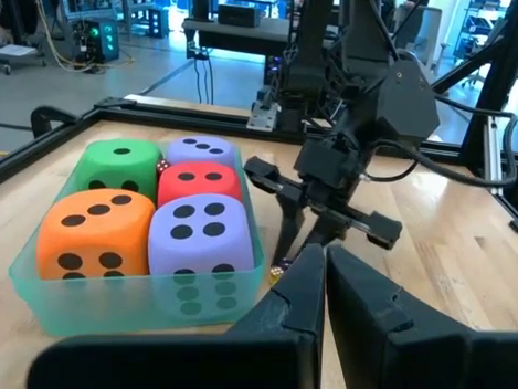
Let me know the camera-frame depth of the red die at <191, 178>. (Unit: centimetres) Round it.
36 centimetres.
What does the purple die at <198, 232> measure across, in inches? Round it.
3 inches.
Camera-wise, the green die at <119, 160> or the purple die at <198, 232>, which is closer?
The purple die.
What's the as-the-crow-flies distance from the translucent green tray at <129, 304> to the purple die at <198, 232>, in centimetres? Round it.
8 centimetres.
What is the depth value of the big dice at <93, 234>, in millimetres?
273 millimetres.
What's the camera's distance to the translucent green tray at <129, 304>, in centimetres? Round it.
28 centimetres.
